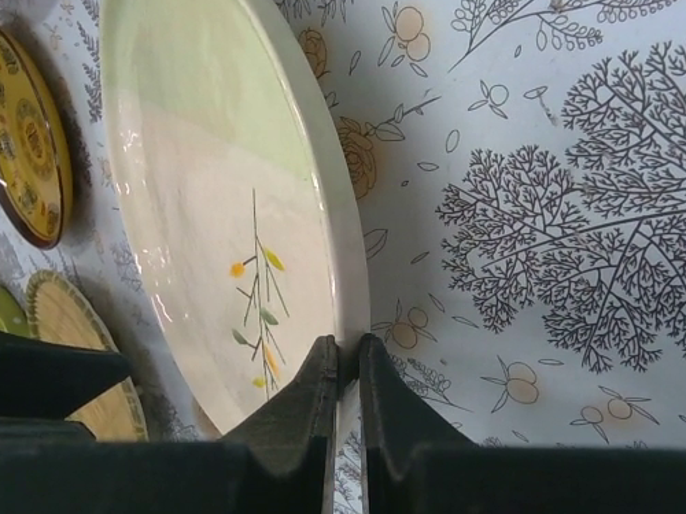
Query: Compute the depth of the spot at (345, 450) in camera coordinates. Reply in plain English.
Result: Measured from the camera, the spot at (345, 450) is 0.245m away.
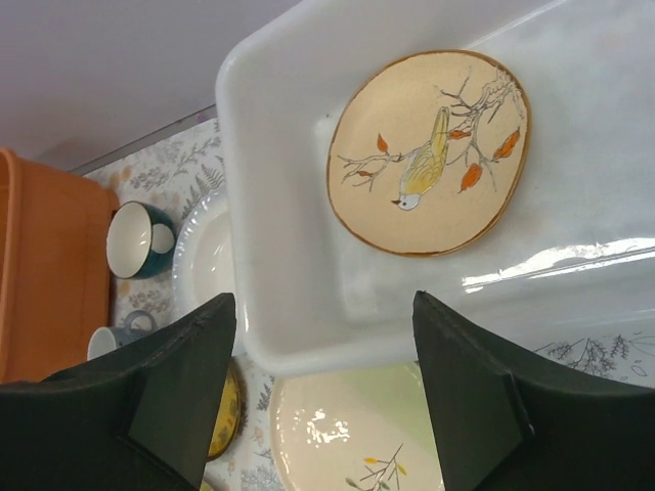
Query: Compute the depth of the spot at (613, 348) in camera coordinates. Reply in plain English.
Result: Measured from the camera, the spot at (613, 348) is 0.303m away.
